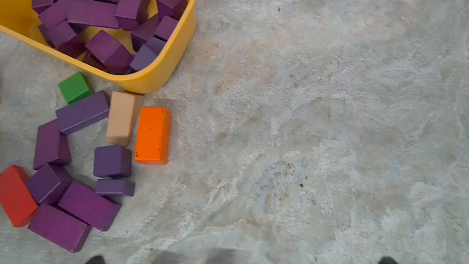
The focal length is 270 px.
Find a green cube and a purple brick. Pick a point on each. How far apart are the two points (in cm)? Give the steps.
Green cube: pixel (74, 87), depth: about 35.0 cm
Purple brick: pixel (58, 227), depth: about 29.9 cm
Difference in the image plane: about 15.1 cm
Depth difference = 35.0 - 29.9 = 5.1 cm
Distance = sqrt(difference in the image plane^2 + depth difference^2) = sqrt(15.1^2 + 5.1^2) = 15.9 cm
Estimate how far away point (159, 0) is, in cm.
35.3
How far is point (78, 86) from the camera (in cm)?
35.1
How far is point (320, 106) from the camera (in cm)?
36.4
